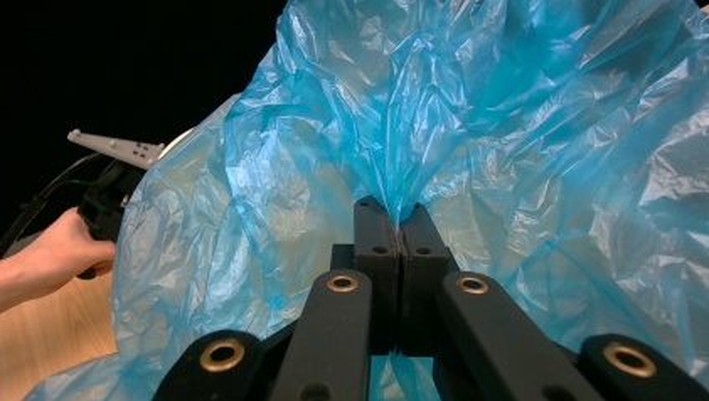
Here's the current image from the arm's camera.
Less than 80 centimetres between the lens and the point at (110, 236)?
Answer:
Yes.
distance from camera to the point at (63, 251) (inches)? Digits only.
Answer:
13.2
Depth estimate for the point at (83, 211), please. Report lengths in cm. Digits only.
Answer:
34.6
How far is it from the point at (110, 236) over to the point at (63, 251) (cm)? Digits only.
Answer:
3.8
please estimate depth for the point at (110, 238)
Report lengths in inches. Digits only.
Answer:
14.1
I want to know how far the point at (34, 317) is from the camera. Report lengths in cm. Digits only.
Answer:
43.8
